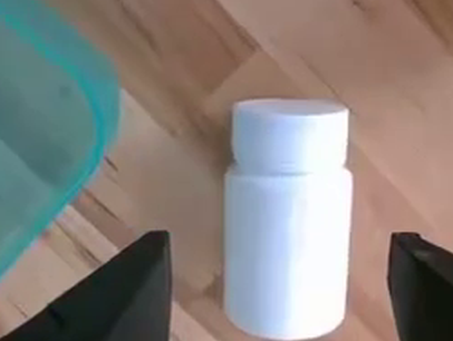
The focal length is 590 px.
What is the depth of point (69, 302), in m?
0.077
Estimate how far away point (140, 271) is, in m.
0.087
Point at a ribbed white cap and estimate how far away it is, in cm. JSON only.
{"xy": [289, 133], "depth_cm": 17.0}
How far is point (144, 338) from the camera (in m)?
0.083
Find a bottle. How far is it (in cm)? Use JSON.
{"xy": [289, 178], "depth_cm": 17.3}
